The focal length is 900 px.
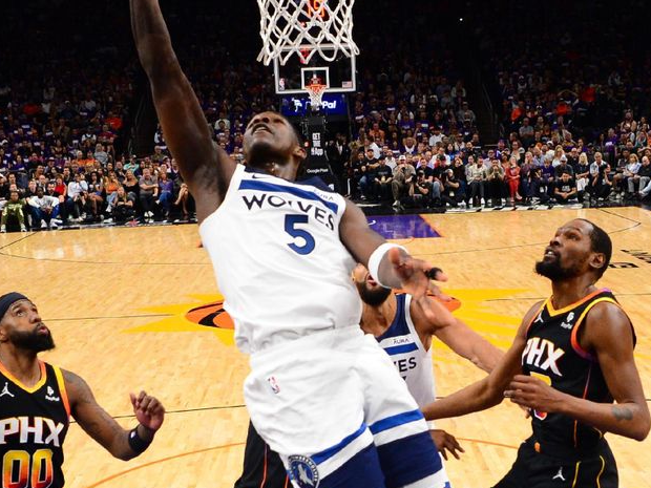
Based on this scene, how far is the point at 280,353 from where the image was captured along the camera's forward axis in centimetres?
263

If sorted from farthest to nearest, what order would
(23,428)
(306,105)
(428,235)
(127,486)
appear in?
1. (306,105)
2. (428,235)
3. (127,486)
4. (23,428)

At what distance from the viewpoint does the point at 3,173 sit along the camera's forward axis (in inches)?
851

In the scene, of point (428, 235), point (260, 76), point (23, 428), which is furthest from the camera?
point (260, 76)

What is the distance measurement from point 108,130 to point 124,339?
17124mm

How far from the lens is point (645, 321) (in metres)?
9.12

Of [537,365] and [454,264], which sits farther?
[454,264]

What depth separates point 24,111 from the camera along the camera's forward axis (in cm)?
2626

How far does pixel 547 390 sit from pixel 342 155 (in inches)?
801

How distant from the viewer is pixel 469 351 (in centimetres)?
381

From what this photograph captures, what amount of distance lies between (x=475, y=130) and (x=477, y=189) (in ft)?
15.7

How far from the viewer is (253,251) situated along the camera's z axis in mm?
2720

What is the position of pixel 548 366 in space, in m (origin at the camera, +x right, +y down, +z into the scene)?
(0.85, 0.47, 3.50)

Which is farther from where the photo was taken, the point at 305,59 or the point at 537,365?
the point at 305,59

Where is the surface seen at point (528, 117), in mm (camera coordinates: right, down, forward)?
(5481, -3431, 24528)

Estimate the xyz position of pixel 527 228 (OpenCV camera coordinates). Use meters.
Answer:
(3.63, -0.28, 16.34)

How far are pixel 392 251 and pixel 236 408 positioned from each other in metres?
4.44

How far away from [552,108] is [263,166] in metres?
23.6

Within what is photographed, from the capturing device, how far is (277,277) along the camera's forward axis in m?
2.67

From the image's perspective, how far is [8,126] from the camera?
2565 cm

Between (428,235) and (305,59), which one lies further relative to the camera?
(428,235)

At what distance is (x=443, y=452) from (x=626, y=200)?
695 inches

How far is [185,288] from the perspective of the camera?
11.7 meters
